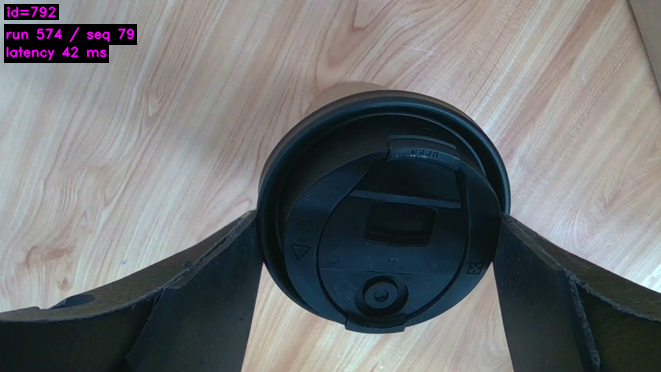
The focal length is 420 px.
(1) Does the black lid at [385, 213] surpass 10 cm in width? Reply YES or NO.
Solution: NO
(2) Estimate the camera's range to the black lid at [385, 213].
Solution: 12.5 cm
